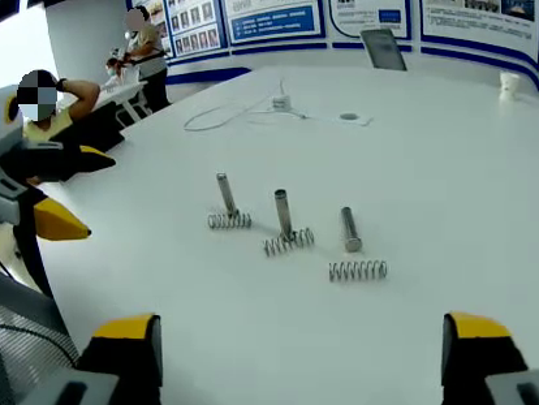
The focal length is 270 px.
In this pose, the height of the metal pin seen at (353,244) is 1.6 cm.
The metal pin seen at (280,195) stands 5.5 cm high.
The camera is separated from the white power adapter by 60.8 cm.
